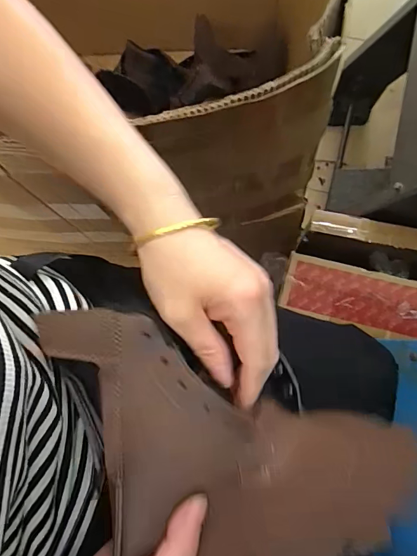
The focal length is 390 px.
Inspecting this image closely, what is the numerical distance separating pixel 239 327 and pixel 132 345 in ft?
0.22

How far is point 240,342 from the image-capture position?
240 mm

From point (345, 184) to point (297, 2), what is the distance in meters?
0.47

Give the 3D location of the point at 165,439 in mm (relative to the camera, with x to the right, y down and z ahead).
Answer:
(-27, 103, 244)

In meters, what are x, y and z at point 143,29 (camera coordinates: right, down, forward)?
(-0.173, -0.670, 1.136)

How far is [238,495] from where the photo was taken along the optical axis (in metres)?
0.23

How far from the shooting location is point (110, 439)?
0.25 metres

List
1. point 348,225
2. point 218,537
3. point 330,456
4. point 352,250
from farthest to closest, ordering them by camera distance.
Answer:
1. point 352,250
2. point 348,225
3. point 330,456
4. point 218,537

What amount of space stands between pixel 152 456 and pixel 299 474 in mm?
95

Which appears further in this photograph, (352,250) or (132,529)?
(352,250)

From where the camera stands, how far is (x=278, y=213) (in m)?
0.69

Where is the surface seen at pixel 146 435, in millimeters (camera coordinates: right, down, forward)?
(-39, 101, 245)

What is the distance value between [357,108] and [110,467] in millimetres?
1126

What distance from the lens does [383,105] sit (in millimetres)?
1176

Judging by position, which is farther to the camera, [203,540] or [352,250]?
[352,250]

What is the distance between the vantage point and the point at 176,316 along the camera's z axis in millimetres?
240

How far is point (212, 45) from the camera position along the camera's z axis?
1.17 metres

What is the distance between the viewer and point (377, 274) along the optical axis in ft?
2.29

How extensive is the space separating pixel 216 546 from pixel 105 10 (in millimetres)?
1223

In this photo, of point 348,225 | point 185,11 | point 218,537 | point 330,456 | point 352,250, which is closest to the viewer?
point 218,537

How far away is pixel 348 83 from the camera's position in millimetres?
1082

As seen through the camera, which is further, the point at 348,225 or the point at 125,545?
the point at 348,225

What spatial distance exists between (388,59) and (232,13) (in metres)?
0.42
